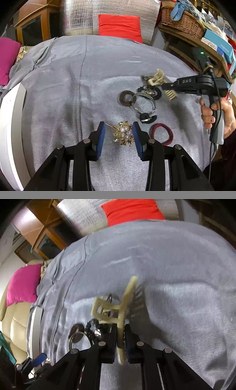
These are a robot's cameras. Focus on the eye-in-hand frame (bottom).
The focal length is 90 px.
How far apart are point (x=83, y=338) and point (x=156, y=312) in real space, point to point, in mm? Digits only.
146
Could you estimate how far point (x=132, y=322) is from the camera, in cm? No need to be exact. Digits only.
14
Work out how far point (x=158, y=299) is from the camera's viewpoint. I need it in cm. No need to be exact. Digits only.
13
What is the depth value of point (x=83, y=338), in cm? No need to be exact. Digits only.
17
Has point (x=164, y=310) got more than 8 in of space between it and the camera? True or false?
False.
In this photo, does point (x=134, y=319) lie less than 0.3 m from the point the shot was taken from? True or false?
True.
